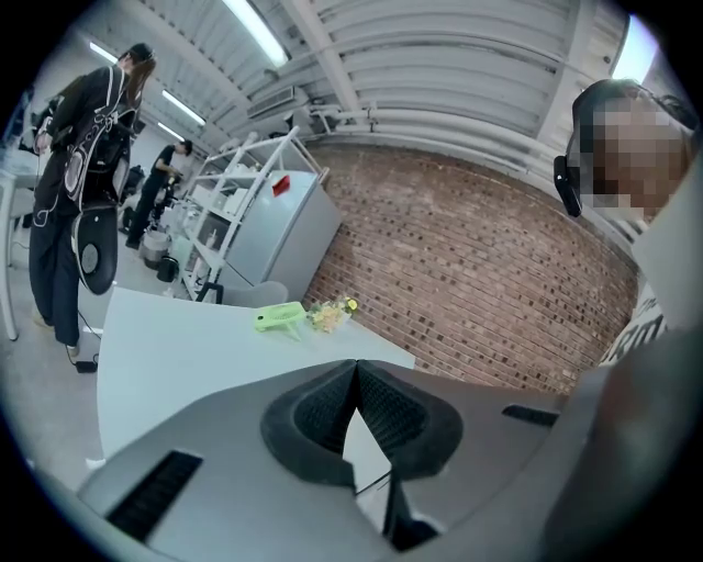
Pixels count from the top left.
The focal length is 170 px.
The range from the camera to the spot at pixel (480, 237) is 44.9 inches.
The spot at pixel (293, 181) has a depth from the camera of 41.3 inches.
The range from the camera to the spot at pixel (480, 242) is 44.8 inches.
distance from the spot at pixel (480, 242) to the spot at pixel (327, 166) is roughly 74.1 inches
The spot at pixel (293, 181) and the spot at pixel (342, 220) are 22.9 inches apart.
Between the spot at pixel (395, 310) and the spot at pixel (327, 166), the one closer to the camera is the spot at pixel (395, 310).
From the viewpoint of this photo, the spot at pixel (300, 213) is 41.2 inches away.
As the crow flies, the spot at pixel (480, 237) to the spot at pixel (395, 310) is 36.0 inches.
